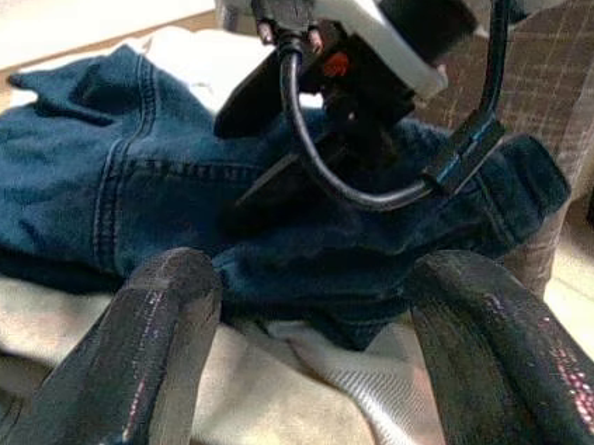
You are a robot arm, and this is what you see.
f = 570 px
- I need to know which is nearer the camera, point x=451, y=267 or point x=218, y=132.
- point x=451, y=267
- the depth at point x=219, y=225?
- ~26.8 centimeters
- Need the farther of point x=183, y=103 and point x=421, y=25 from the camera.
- point x=183, y=103
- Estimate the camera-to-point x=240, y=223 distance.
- ~26.3 centimeters
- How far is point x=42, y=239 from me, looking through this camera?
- ~25.2 centimeters
